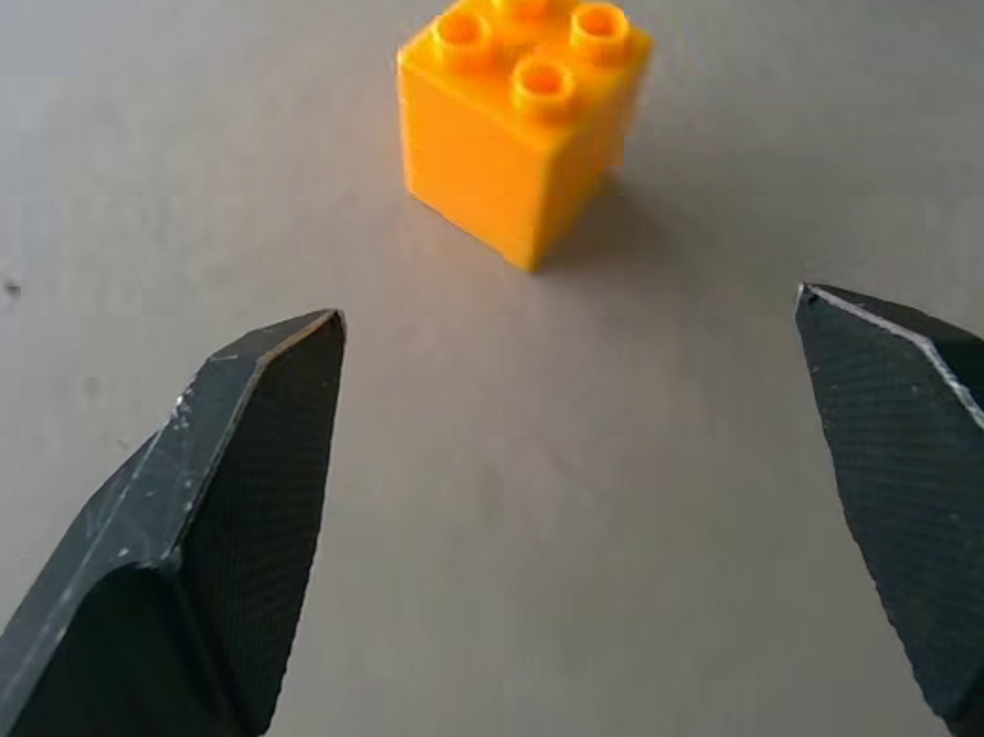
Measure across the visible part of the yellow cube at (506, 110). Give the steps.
True size ≈ 4.9 cm
Opposite edges: (439, 210), (582, 0)
Size in pixels = √((582 − 439)² + (210 − 0)²) = 254 px
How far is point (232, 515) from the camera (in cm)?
6.5
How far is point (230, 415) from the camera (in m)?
0.067
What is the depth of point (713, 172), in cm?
15.6
